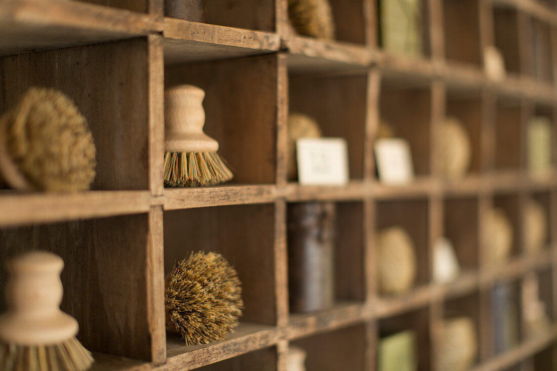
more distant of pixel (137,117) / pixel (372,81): pixel (372,81)
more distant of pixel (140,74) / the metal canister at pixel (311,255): metal canister at pixel (311,255)
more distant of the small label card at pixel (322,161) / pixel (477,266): pixel (477,266)
